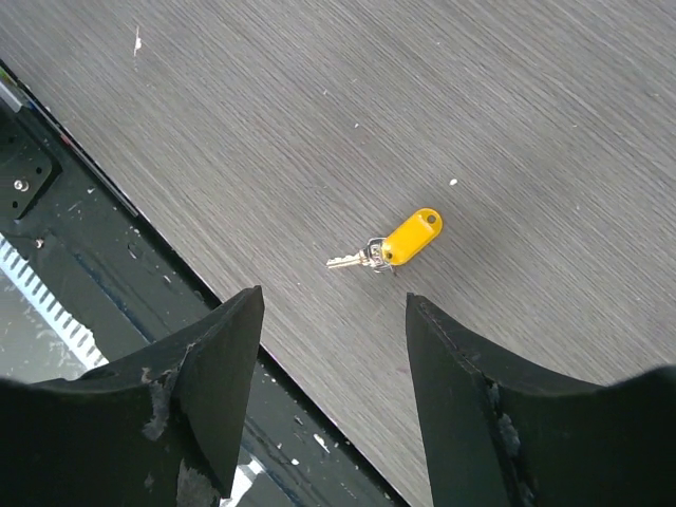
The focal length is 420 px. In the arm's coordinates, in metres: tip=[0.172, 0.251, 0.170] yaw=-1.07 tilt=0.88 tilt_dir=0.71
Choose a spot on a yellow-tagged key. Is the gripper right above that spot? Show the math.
Yellow-tagged key: at (416, 232)
Spot straight below the gripper: (389, 274)
Offset right in the picture ≈ 0.020 m
Offset up in the picture ≈ 0.030 m
Picture right, in the arm's axes = (cos(yaw), sin(yaw)) = (cos(-1.07), sin(-1.07)) = (0.480, -0.877)
Picture up, in the arm's axes = (-sin(yaw), cos(yaw)) = (0.877, 0.480)
Move = offset right * picture right + offset up * picture up = 0.020 * (0.480, -0.877) + 0.030 * (0.877, 0.480) = (0.036, -0.003) m
New position = tip + move = (0.172, 0.251) + (0.036, -0.003) = (0.208, 0.248) m
Length of the move = sqrt(0.036^2 + (-0.003)^2) = 0.036 m
Lined up (within 0.02 m)? 0.036 >= 0.02, so no
